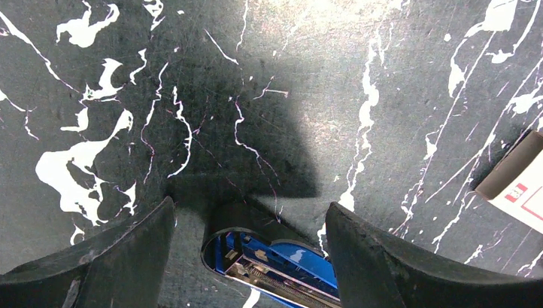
Q: Work out how far the small red-and-white box at column 541, row 184 is from the camera's viewpoint.
A) 48.2cm
B) 10.0cm
C) 16.9cm
D) 28.5cm
A: C
Q: Next, the distance between the small red-and-white box at column 541, row 184 and the spot at pixel column 92, row 300.
A) 11.9cm
B) 20.3cm
A: B
Q: Depth check: is the spot at pixel column 495, row 28 in front of the spot at pixel column 92, row 300 from the camera's point of view?
A) No
B) Yes
A: A
Q: Estimate the distance from the camera to the spot at pixel column 21, row 213.
A) 25.1cm
B) 13.5cm
A: B
Q: How far does the spot at pixel column 30, row 126 sit from the spot at pixel column 215, row 112?
A) 3.4cm
B) 7.1cm
A: B
Q: Please tell me the depth of the spot at pixel column 30, row 126 as seen from the camera.
A) 29.4cm
B) 18.7cm
C) 46.1cm
D) 11.9cm
A: D
Q: For the spot at pixel column 215, row 112 and the spot at pixel column 483, row 199, whose distance to the camera is larger?
A) the spot at pixel column 215, row 112
B) the spot at pixel column 483, row 199
A: B
